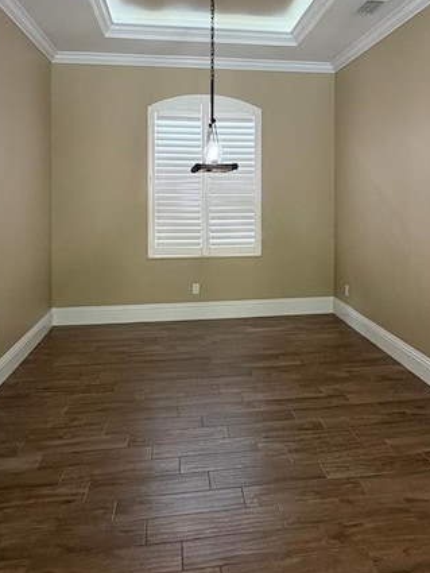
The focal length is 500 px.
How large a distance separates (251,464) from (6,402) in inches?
72.6

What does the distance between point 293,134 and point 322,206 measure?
0.94 metres

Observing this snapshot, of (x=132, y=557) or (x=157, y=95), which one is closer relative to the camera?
(x=132, y=557)

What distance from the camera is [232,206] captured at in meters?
5.65

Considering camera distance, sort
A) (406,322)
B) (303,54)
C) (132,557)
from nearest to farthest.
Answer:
1. (132,557)
2. (406,322)
3. (303,54)

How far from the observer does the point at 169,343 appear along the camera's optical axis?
4.95 metres

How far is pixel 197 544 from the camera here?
228 centimetres

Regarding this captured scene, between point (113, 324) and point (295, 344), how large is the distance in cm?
204

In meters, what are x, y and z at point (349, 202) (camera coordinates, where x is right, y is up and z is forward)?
(1.48, 0.94, 5.27)

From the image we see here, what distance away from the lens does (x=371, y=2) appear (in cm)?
351

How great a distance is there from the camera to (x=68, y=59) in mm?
5062

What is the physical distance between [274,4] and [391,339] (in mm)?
3198

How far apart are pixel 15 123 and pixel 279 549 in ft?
11.6

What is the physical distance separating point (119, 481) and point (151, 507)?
0.28 m

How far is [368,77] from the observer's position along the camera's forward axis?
4.51 m

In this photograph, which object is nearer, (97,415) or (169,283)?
(97,415)

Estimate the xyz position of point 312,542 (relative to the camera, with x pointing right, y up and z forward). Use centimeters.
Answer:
(41, -101, 225)

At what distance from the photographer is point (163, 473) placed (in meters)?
2.79

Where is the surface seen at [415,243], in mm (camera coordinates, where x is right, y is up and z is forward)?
(1609, 368, 3890)

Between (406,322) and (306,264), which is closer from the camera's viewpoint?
(406,322)

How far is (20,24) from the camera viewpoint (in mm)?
3903

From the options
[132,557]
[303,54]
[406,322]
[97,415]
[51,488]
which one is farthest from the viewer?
[303,54]

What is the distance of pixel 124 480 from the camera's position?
2.74 meters
